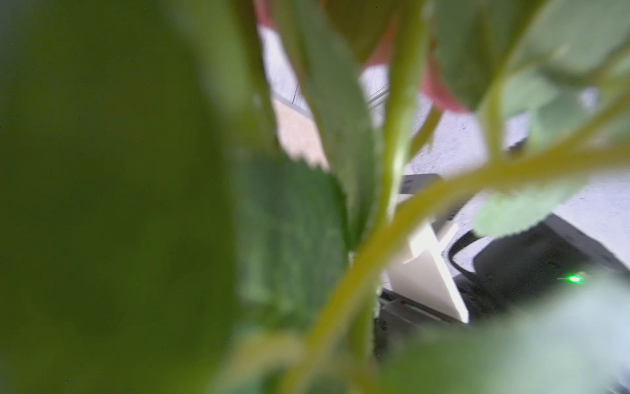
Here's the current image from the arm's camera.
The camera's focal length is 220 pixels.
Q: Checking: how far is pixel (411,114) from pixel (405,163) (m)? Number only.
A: 0.015
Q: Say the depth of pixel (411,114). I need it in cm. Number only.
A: 7.3
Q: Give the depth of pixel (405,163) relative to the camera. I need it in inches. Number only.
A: 2.9
